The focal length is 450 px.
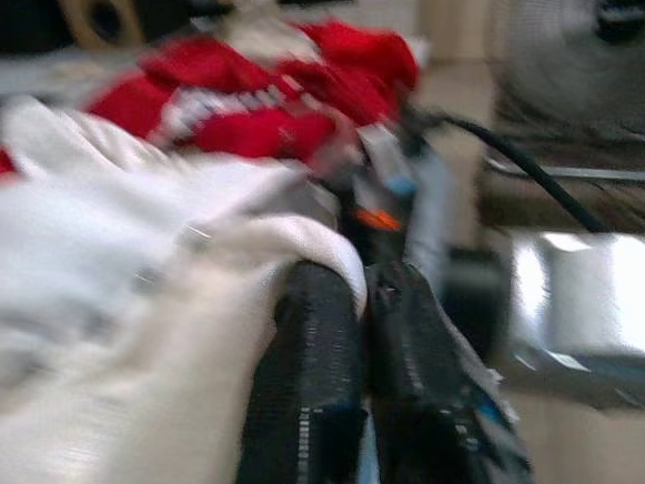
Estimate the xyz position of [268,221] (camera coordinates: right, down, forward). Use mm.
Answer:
(-12, -4, 96)

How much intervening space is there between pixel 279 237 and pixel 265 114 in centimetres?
42.6

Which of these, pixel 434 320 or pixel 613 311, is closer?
pixel 434 320

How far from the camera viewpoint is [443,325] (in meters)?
0.07

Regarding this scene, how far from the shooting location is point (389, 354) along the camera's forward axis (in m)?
0.07

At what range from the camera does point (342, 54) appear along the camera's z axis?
2.173 ft

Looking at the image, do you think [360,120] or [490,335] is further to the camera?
[360,120]

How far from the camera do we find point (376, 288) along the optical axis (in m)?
0.08

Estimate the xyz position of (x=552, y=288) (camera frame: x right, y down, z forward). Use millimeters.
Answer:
(85, 17, 168)

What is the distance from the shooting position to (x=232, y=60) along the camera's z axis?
597 millimetres

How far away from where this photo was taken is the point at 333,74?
0.49 meters

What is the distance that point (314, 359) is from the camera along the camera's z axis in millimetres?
62

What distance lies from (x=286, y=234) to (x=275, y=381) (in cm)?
3.6

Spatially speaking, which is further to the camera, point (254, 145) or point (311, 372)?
point (254, 145)

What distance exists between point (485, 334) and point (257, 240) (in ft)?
0.38

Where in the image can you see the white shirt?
(124,311)

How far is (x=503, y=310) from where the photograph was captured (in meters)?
0.17

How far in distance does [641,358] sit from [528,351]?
0.03 m
